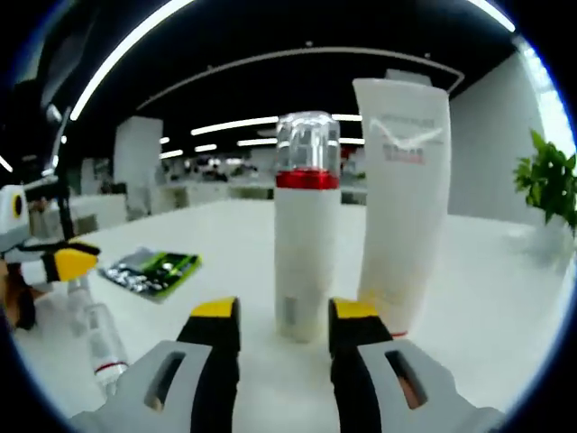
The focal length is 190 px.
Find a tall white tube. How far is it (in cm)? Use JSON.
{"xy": [406, 115], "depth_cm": 7.2}
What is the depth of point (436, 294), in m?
0.17
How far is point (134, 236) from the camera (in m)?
0.36
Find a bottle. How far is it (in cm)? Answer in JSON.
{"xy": [307, 193], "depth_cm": 10.4}
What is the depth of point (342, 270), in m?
0.25
